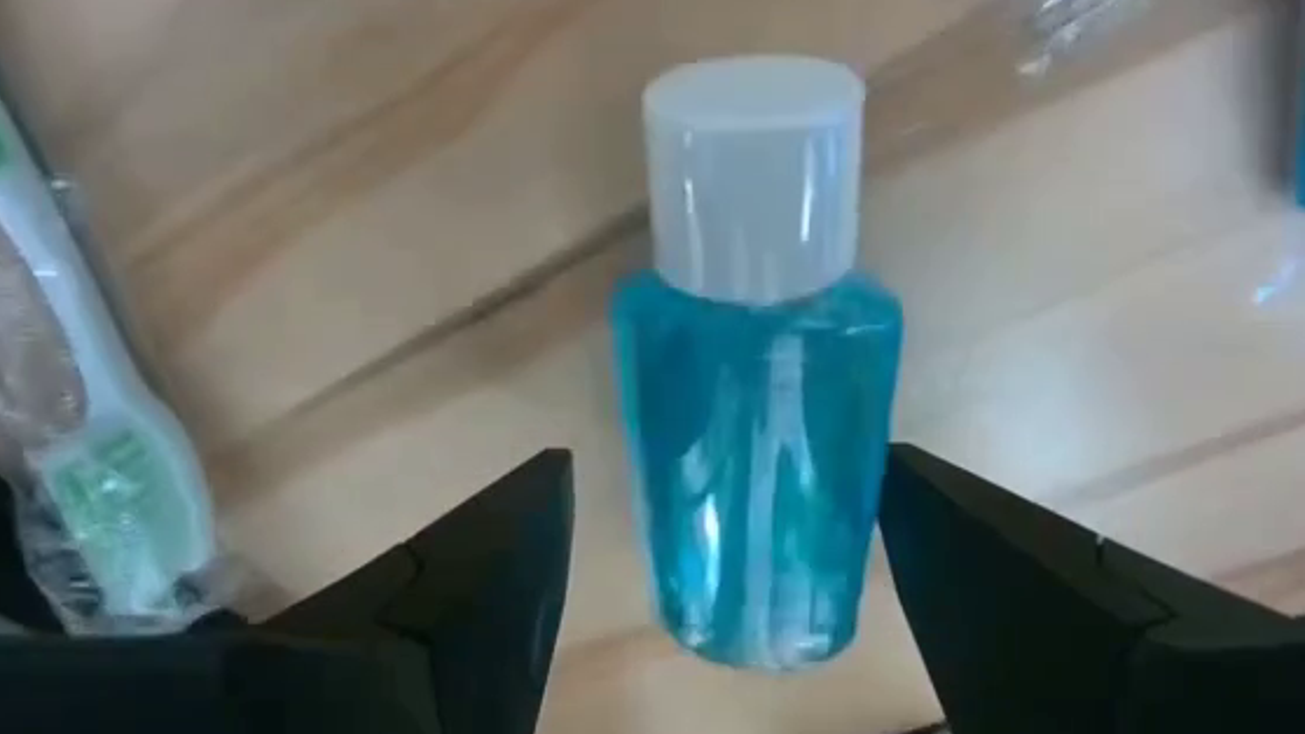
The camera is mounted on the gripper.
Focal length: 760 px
Question: If objects are stored in an array ordered by image column, with index 0 at the left, which gets the last index: the little bottle at (758, 370) or the wrapped green toothbrush at (76, 440)?
Answer: The little bottle

Question: To have a horizontal scan of the image reach the little bottle at (758, 370) before the wrapped green toothbrush at (76, 440), should it begin at the right or left edge?
Answer: Right

